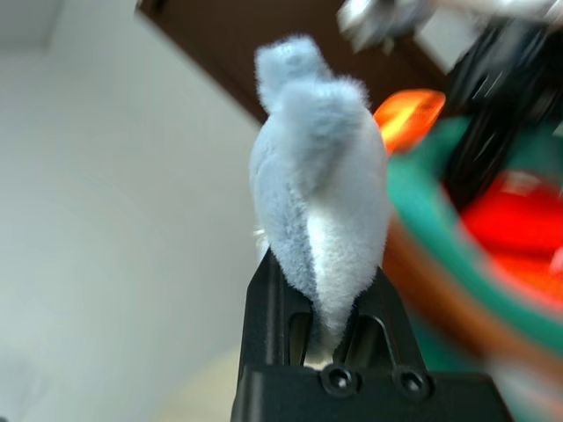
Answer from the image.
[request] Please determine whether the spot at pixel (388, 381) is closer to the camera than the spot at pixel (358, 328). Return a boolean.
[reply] true
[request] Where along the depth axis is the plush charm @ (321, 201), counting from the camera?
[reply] It's about 0.087 m away.
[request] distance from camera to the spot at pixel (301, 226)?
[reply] 0.091 m from the camera.
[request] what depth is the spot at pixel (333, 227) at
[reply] Somewhere near 0.090 m.
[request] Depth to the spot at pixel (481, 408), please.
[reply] Close to 0.064 m.
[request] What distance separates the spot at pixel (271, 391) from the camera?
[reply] 0.061 m, roughly.
